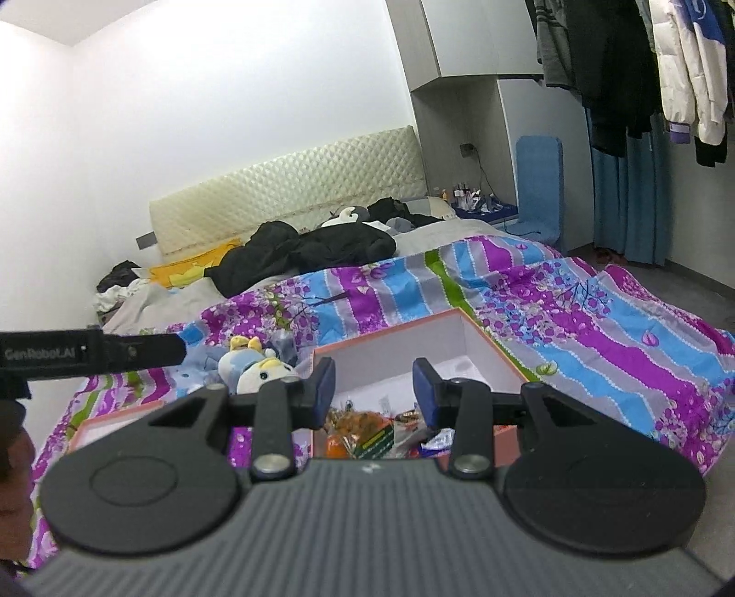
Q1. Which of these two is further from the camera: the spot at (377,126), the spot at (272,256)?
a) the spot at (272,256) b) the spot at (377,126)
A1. b

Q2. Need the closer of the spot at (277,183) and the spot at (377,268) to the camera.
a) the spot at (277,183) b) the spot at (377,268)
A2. b

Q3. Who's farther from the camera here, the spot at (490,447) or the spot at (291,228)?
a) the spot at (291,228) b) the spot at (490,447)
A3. a

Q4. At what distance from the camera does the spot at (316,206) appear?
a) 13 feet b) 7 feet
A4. b

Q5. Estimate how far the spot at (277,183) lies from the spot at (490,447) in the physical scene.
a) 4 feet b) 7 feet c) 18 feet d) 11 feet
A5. b

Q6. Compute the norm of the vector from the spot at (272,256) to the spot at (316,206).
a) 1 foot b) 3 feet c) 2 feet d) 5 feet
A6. b

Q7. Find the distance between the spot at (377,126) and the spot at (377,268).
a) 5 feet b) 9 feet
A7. a

